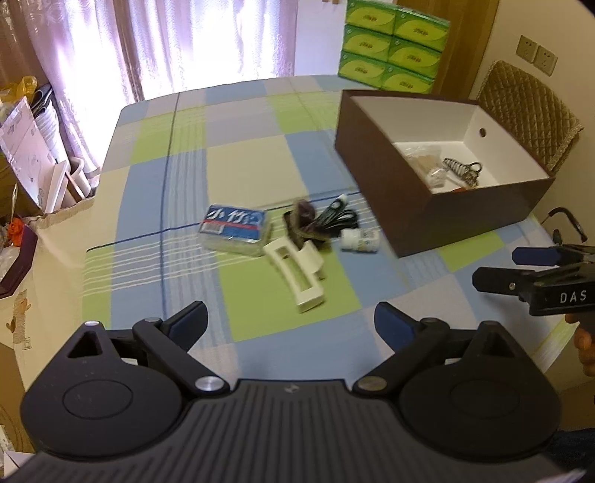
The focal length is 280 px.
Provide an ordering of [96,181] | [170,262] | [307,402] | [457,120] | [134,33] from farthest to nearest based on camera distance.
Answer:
1. [96,181]
2. [134,33]
3. [457,120]
4. [170,262]
5. [307,402]

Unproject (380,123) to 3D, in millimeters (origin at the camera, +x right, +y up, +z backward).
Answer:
(161, 208, -453)

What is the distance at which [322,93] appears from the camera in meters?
0.612

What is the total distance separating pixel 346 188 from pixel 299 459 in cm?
40.6

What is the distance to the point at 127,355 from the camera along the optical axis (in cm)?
8.4

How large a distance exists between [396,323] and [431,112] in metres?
0.496

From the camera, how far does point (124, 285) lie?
0.302 metres

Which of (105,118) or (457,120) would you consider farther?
(105,118)

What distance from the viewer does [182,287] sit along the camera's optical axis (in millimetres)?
309

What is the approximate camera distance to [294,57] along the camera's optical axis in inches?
53.13

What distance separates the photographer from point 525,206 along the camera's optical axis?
1.147 feet

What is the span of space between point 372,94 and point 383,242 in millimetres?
248

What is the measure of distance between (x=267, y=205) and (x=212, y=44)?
1.312m

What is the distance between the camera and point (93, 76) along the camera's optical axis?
97.4 cm

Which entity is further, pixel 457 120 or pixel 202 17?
pixel 202 17

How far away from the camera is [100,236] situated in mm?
341

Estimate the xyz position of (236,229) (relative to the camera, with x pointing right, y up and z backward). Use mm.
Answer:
(-66, 10, -328)

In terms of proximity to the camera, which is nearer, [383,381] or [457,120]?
[383,381]

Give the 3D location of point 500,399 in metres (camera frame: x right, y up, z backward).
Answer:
(0.050, -0.039, -0.043)

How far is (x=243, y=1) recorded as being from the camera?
100.8cm

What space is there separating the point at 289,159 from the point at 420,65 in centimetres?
46.0

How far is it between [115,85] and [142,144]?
107.1cm

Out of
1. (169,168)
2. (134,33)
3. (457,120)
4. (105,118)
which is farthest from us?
(105,118)
